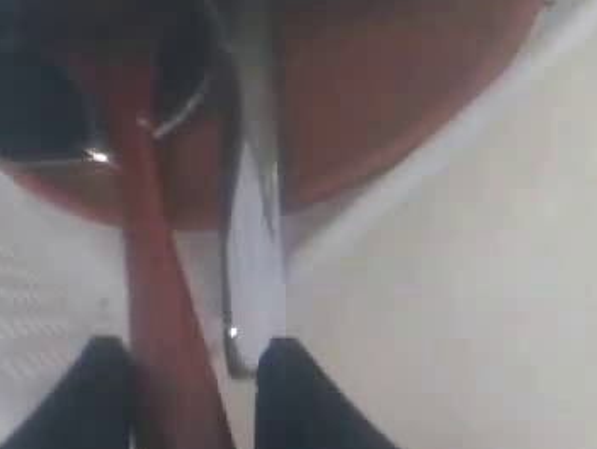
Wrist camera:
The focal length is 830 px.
[INFO] pixel (x=545, y=89) → pixel (x=565, y=16) length (cm): 2.4
[INFO] distance from camera to pixel (x=443, y=422) (cm): 23.3
[INFO] pixel (x=545, y=89) distance from lens (cm): 25.2
[INFO] Distance (pixel (x=443, y=422), pixel (x=368, y=323)) (cm): 3.2
[INFO] camera-to-pixel (x=509, y=327) distance (cm): 23.9
